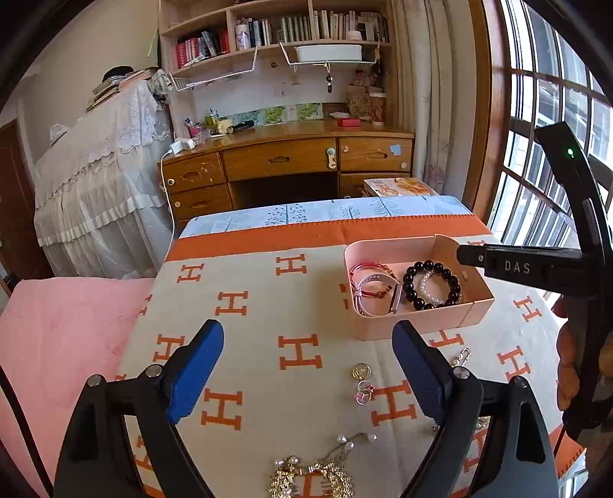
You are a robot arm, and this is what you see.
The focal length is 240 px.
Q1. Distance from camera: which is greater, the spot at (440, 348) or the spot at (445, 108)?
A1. the spot at (445, 108)

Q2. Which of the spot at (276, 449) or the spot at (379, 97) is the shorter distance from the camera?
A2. the spot at (276, 449)

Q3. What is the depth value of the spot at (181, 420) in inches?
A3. 7.4 in

